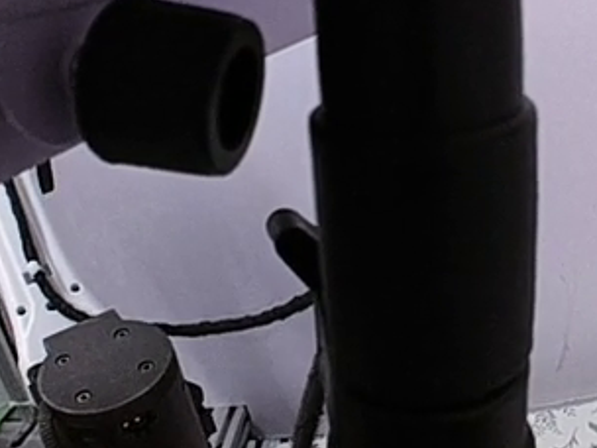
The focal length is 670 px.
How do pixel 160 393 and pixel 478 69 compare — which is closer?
pixel 478 69

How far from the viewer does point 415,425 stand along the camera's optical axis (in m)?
0.063

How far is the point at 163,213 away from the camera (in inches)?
28.13

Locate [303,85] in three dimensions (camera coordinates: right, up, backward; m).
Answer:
(0.004, 0.132, -0.633)

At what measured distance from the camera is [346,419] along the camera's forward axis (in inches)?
2.69

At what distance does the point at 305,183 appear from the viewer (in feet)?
2.201

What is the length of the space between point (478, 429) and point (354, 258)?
0.071 ft

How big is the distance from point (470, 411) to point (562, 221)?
62.4 cm

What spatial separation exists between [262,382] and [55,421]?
0.557 metres

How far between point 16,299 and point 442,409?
35.1cm

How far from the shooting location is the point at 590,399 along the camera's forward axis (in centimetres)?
65.0

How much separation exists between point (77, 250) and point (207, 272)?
0.160 metres

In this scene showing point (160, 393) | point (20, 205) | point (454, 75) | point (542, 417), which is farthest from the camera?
point (542, 417)

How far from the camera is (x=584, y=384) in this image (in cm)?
70.6

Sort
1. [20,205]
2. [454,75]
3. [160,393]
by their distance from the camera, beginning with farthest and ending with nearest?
[20,205]
[160,393]
[454,75]

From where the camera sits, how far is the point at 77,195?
2.390 ft

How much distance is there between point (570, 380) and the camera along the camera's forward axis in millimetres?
706

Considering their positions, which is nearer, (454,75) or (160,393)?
(454,75)

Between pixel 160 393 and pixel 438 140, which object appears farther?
pixel 160 393

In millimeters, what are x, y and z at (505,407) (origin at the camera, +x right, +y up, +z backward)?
(20, -19, -64)

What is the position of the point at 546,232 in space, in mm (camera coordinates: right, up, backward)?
(249, -12, -643)

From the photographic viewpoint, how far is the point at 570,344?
27.11 inches

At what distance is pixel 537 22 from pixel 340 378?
0.576m
